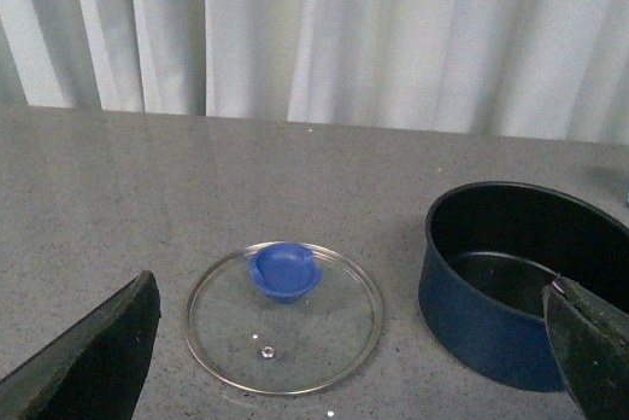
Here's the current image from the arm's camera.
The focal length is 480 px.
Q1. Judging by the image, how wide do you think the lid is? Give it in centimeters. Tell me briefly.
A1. Looks like 16.8 centimetres.

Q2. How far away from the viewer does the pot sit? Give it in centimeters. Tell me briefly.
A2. The pot sits about 45.0 centimetres away.

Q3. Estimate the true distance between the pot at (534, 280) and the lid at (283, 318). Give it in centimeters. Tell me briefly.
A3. The distance is about 23.9 centimetres.

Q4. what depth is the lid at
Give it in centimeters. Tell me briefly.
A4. About 41.2 centimetres from the camera.

